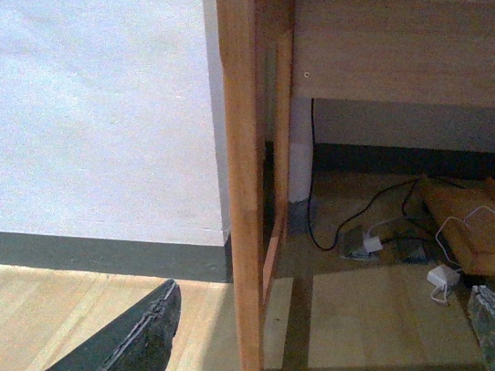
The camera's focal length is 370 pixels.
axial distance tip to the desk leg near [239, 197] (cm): 31.5
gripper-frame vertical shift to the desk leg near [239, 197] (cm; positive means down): 12.7
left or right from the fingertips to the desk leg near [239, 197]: left
